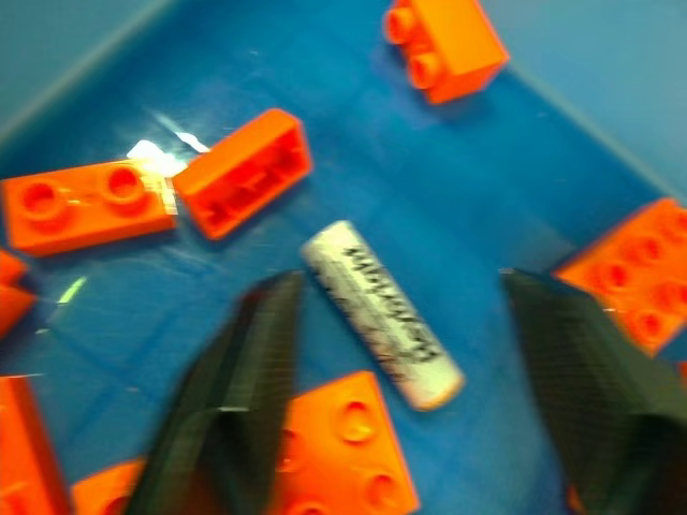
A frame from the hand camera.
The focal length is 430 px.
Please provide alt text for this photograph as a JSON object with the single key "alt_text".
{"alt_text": "A white cylindrical battery with dark lettering lies among orange toy bricks in a blue bin, with two dark gripper fingers in the foreground."}
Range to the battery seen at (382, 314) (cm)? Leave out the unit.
11.0
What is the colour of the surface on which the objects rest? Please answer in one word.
Blue
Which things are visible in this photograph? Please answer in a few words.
Battery, toy bricks, bin, gripper fingers
